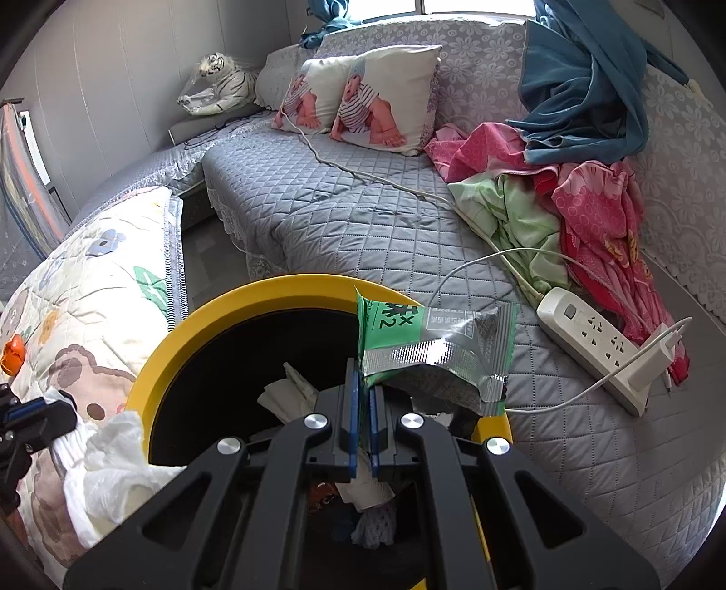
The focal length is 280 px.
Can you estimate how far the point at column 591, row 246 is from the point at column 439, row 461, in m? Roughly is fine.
0.41 m
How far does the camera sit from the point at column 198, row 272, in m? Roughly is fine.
1.11 m
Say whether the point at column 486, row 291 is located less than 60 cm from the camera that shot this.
yes
